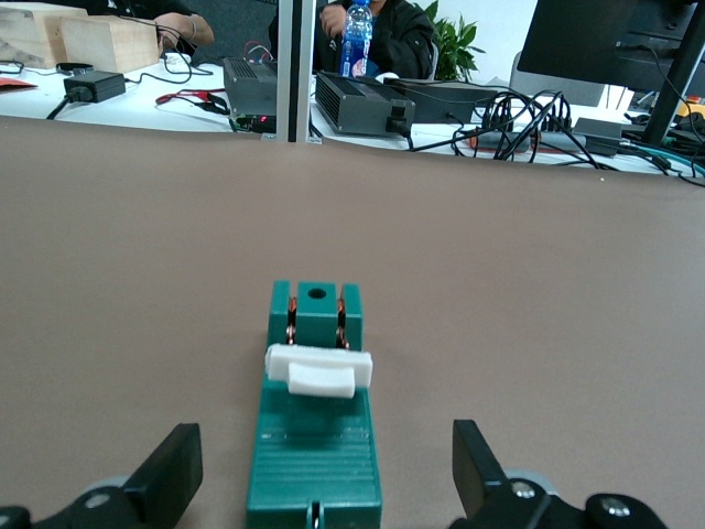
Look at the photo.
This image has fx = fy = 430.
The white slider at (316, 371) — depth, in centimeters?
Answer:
14.6 cm
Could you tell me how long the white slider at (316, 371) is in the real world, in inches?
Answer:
1.5 in
